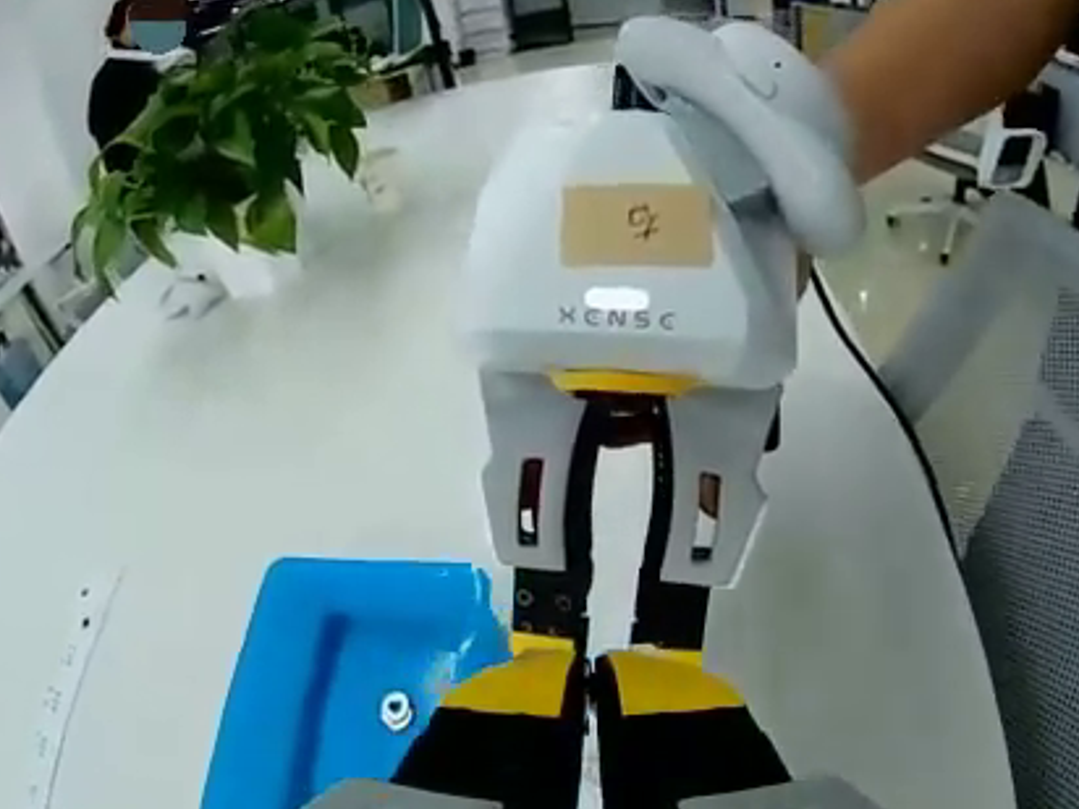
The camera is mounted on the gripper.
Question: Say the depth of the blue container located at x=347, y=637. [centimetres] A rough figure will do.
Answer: It's about 26 centimetres away.

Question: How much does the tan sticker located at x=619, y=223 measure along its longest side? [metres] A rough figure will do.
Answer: I'd put the tan sticker located at x=619, y=223 at 0.03 metres.

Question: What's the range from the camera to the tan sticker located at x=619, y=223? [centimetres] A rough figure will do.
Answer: Maybe 9 centimetres.

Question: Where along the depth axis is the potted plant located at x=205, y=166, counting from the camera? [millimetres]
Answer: The camera is 414 millimetres from the potted plant located at x=205, y=166.

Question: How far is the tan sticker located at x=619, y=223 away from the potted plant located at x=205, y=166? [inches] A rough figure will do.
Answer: Best guess: 21 inches.

